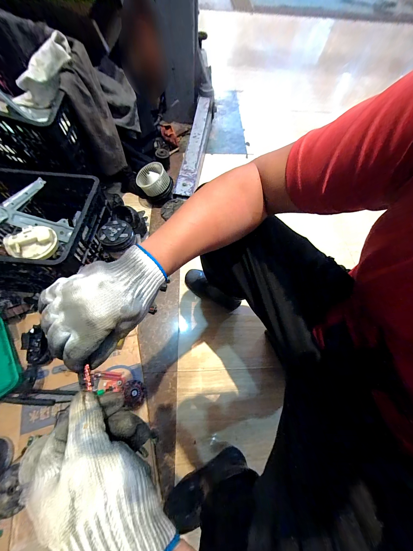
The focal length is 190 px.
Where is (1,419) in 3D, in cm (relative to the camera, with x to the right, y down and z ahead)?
(-61.3, 43.2, 57.7)

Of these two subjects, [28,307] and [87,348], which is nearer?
[87,348]

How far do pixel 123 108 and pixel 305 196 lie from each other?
3.295 feet

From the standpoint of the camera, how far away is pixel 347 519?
21.1 centimetres

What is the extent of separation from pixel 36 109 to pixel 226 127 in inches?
47.56

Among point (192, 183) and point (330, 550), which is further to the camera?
point (192, 183)

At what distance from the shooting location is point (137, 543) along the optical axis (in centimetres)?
12.1

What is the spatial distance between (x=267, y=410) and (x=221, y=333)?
0.277 metres

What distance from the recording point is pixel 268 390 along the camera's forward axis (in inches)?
25.22

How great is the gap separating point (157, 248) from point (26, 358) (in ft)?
2.263

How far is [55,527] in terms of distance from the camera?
0.382 ft

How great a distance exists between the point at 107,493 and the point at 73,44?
996 millimetres

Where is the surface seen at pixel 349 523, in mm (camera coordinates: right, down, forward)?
(155, 269, 209)

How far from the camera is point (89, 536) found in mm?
115

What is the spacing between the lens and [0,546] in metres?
0.472

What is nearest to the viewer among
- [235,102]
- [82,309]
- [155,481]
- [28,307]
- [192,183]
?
[82,309]

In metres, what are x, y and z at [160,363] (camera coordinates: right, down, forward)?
(-0.158, 0.304, 0.667)

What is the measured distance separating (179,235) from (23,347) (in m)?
0.720

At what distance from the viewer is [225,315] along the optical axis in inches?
29.50

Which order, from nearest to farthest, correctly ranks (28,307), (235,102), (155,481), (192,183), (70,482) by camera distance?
(70,482)
(155,481)
(28,307)
(192,183)
(235,102)

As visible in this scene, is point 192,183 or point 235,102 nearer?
point 192,183

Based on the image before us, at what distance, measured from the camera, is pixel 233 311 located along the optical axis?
2.479ft

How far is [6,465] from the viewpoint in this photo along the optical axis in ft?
1.767
